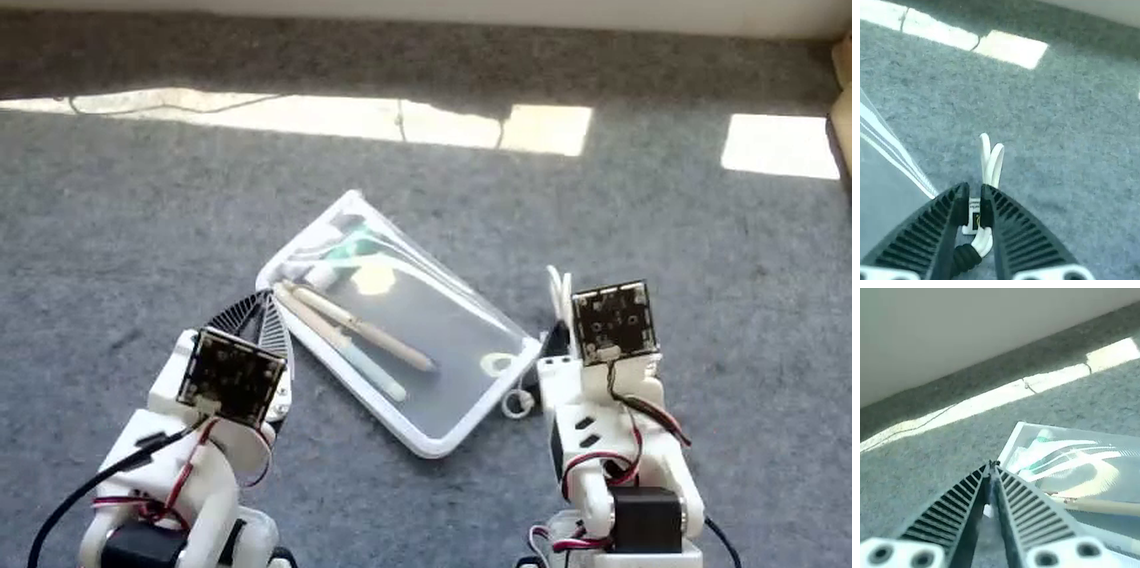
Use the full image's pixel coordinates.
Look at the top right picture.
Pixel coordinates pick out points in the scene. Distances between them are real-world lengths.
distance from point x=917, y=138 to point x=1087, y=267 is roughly eighteen centimetres
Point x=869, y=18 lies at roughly thirty-one centimetres from the camera.
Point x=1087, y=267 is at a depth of twenty-one centimetres.
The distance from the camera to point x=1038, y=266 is eight centimetres.
